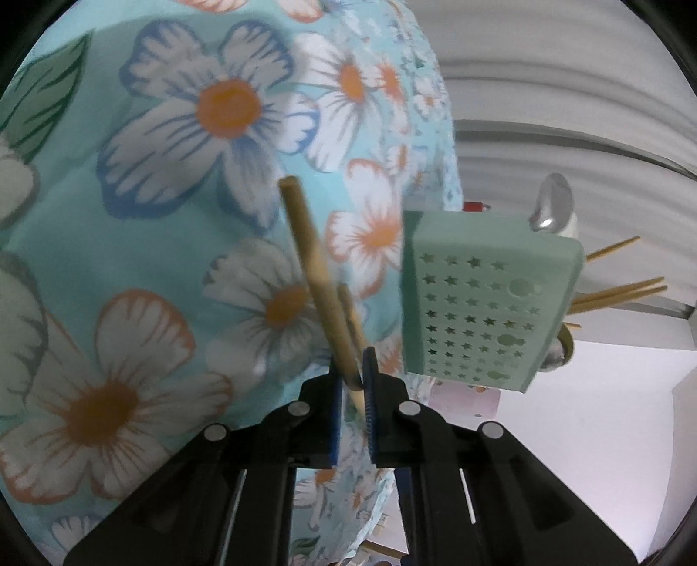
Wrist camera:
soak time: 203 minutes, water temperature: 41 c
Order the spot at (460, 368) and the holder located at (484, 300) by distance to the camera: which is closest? the holder located at (484, 300)
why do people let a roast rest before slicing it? resting helps the meat hold on to its juices when you cut it.
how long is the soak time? the soak time is 203 minutes.
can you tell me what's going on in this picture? a black gripper is holding chopstick-like sticks over a flowery blue cloth, with a pale green utensil holder nearby.
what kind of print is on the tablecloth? it has big flowers with orange centers and some green leaves.
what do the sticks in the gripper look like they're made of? they look like they're made of wood or bamboo.
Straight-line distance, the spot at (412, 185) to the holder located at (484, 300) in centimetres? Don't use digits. ten centimetres
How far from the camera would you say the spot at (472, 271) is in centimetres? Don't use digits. seventeen centimetres
